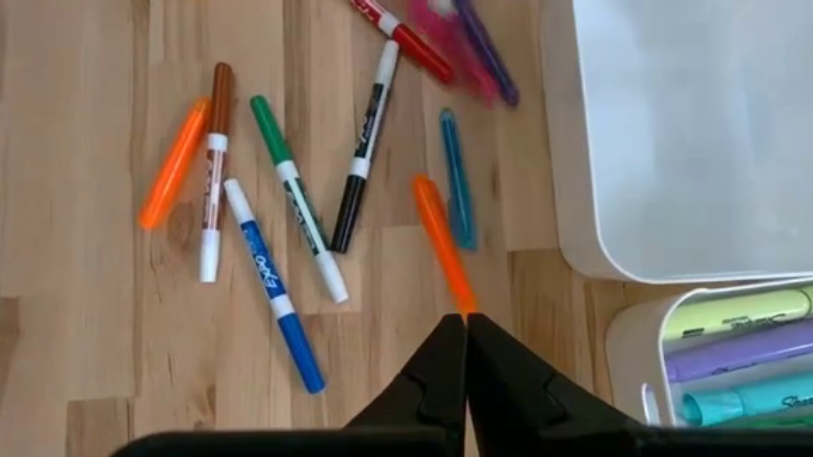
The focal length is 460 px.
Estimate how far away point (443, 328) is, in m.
0.10
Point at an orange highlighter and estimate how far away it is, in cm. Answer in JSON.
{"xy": [165, 191], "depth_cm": 27.2}
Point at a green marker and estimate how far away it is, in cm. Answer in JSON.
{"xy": [280, 153], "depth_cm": 27.3}
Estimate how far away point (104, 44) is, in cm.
29.4
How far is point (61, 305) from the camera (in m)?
0.27
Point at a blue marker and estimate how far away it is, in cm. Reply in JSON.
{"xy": [280, 303], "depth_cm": 26.0}
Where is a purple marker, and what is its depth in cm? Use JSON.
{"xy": [808, 336], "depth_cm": 24.2}
